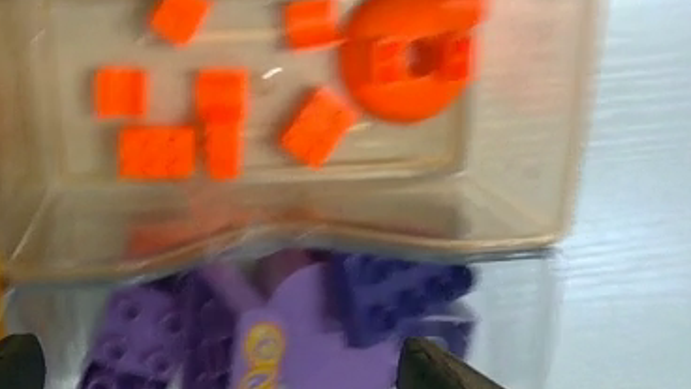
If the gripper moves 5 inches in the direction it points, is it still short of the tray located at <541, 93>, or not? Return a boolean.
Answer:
False
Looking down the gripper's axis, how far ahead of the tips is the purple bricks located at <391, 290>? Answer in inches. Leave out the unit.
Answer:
2.4
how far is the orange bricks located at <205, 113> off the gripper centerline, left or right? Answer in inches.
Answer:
left 0.3
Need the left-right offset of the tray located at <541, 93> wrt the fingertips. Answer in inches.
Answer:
right 3.6
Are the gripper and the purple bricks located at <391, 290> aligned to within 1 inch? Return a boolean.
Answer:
False
